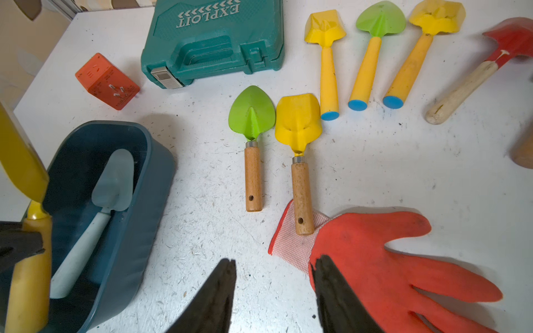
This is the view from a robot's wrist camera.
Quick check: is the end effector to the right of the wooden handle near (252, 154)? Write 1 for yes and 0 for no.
1
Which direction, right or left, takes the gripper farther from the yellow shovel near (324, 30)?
Left
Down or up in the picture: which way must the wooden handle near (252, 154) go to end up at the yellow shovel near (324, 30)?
Up
